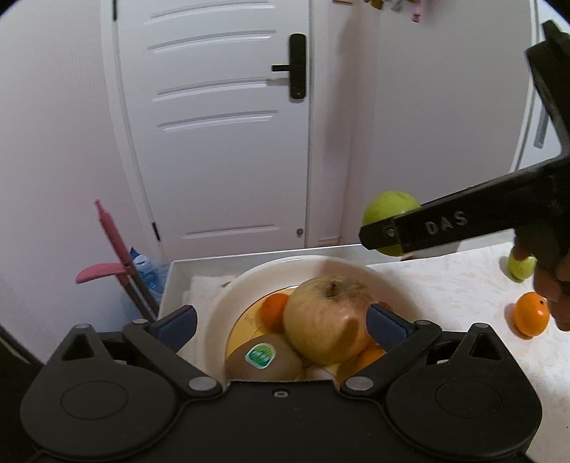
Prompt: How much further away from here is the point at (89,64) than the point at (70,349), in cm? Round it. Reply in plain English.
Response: In this image, the point at (89,64) is behind the point at (70,349) by roughly 53cm.

